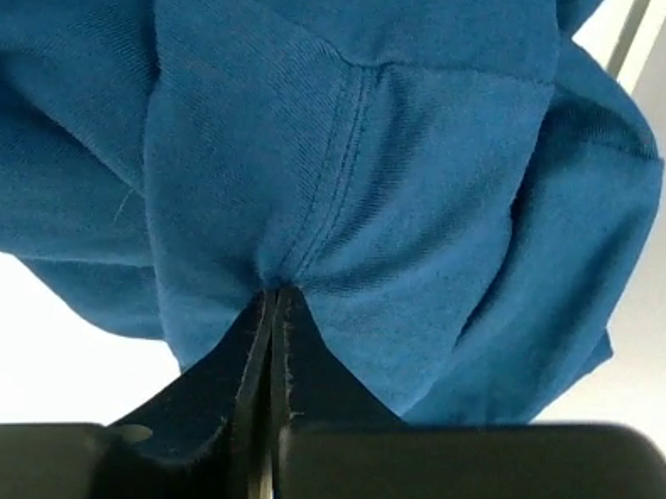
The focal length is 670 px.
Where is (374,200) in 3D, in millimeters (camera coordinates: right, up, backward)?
(8, 10, -134)

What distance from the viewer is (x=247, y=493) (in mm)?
82

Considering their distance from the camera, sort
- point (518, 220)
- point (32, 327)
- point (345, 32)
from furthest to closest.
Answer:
point (32, 327), point (518, 220), point (345, 32)

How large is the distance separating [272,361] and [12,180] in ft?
0.21

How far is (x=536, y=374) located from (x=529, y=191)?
2.32 inches

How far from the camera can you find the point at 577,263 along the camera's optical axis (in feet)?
0.57

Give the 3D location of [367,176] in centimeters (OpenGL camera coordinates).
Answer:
(0.7, 1.4, -13.1)

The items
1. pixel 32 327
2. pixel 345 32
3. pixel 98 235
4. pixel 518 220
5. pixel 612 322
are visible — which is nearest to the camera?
pixel 345 32

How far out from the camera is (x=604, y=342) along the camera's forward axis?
198 mm

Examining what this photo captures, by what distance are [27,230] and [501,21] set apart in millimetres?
107

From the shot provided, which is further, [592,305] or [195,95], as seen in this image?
[592,305]

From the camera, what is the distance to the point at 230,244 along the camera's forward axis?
0.441 ft

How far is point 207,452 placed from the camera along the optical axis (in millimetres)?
62

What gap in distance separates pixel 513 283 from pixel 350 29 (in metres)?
0.08

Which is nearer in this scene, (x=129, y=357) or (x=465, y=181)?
(x=465, y=181)

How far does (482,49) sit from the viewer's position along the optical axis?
0.13 m

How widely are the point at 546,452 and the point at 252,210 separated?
0.10 metres

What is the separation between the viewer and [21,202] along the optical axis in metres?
0.13

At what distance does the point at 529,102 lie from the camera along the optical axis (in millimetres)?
141

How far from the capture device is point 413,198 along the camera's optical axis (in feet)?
0.45

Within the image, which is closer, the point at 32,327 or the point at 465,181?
the point at 465,181

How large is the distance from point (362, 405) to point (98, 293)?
0.10m

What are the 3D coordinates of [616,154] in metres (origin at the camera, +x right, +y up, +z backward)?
(0.066, 0.022, -0.158)
